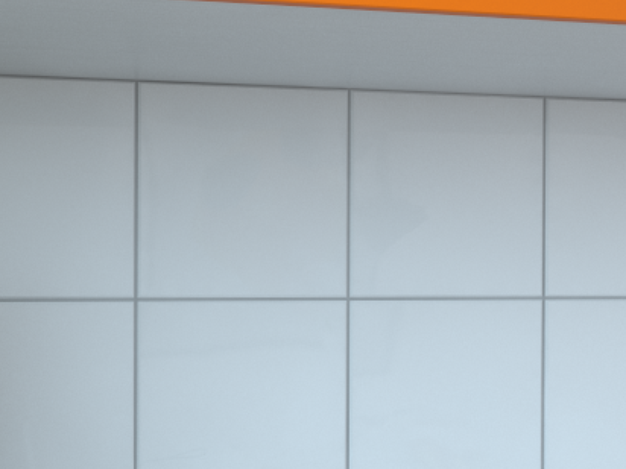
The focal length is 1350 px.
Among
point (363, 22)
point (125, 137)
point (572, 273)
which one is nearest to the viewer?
point (363, 22)

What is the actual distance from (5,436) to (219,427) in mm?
179

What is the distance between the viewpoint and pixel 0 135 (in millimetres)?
1114

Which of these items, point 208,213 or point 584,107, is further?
point 584,107

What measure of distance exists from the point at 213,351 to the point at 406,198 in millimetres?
220

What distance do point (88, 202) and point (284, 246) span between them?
172 mm

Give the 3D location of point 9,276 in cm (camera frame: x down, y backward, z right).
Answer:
(4, -111, -25)

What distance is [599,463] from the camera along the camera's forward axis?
1242 mm

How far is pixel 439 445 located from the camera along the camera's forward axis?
1.20 metres

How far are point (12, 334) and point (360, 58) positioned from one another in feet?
1.21

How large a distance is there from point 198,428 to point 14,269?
0.21 meters

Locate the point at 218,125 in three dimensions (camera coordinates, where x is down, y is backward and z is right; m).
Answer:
(-0.09, -1.16, -0.08)

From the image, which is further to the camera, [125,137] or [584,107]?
[584,107]

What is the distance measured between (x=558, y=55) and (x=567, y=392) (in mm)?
370

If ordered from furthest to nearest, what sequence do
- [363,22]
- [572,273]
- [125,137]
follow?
[572,273] > [125,137] > [363,22]

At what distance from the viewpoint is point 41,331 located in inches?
44.1

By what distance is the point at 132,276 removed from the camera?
1139 mm

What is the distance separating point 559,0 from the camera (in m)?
0.85

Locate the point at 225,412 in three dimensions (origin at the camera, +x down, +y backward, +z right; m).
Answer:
(0.15, -1.16, -0.07)

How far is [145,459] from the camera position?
114 cm

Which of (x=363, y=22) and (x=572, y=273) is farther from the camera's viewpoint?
(x=572, y=273)

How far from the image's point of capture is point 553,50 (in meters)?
0.98

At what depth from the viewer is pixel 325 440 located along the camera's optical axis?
118cm
